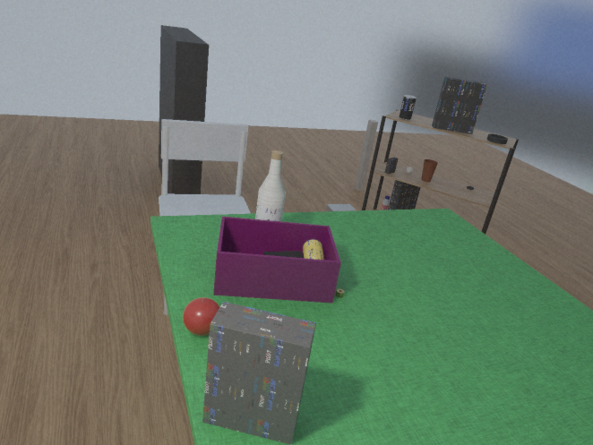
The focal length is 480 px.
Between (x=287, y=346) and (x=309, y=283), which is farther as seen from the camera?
(x=309, y=283)

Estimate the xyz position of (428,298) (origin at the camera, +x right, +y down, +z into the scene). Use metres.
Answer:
(0.360, 0.208, 1.291)

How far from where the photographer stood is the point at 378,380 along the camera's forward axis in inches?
38.63

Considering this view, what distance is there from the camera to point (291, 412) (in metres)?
0.783

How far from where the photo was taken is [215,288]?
3.811 ft

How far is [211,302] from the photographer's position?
1.022 meters

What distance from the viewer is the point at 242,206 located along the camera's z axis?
8.047ft

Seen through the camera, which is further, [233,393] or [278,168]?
[278,168]

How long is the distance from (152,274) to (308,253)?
159.0 centimetres

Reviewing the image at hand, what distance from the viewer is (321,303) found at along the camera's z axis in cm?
119.9

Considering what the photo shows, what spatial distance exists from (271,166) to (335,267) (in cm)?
33.2

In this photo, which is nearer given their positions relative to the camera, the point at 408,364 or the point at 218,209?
the point at 408,364

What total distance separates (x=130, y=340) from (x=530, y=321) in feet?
5.347

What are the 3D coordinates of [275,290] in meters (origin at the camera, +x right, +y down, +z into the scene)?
(-0.052, 0.169, 1.178)

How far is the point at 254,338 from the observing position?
28.91 inches

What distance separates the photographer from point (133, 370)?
196.6 cm

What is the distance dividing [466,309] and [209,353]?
78.1 centimetres
